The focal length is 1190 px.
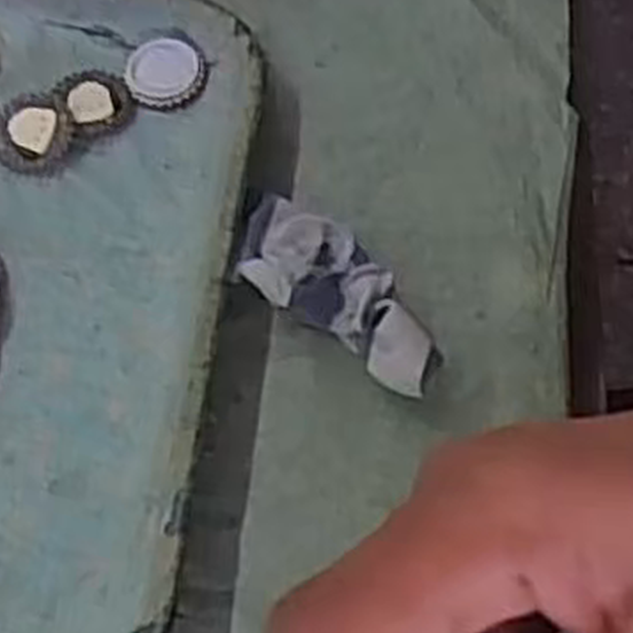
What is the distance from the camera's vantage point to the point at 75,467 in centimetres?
33.7

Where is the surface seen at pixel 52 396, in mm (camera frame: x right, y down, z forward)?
(-78, 24, 350)

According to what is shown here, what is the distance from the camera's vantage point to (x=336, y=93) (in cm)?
41.6

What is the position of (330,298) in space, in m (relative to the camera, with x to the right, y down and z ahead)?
(0.004, -0.005, 0.351)

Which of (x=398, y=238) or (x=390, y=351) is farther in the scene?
(x=398, y=238)

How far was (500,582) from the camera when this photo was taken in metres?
0.22

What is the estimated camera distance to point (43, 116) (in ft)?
1.28

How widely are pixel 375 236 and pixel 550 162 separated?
0.07 metres

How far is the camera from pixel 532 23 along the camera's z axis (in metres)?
0.44

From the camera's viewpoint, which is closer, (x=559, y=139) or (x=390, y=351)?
(x=390, y=351)

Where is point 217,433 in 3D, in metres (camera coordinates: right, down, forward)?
(-0.029, 0.034, 0.350)

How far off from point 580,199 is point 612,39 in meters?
1.11

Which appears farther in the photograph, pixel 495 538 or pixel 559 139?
pixel 559 139

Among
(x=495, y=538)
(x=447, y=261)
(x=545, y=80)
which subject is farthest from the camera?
(x=545, y=80)

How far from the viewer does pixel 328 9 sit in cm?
43.4

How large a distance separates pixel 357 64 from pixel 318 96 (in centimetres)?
2.1

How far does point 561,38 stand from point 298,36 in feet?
0.31

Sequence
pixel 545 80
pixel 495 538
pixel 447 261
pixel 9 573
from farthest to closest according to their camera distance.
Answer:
1. pixel 545 80
2. pixel 447 261
3. pixel 9 573
4. pixel 495 538

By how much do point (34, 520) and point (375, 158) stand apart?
6.55 inches

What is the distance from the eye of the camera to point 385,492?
0.34m

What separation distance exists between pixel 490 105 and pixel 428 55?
0.03 meters

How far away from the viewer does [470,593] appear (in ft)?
0.72

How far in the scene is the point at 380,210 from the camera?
0.39 m
